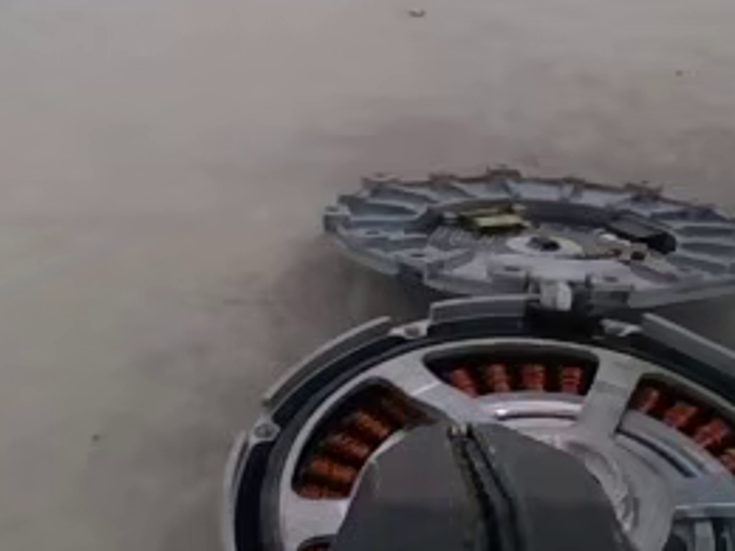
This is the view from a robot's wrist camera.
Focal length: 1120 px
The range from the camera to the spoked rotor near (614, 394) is 17.6cm.
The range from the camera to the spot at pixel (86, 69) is 33.1cm.
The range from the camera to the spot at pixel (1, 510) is 17.9cm.
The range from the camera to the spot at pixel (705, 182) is 28.7cm.
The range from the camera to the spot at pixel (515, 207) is 24.3cm.
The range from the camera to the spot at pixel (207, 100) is 31.7cm.
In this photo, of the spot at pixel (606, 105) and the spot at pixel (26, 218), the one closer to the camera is the spot at pixel (26, 218).
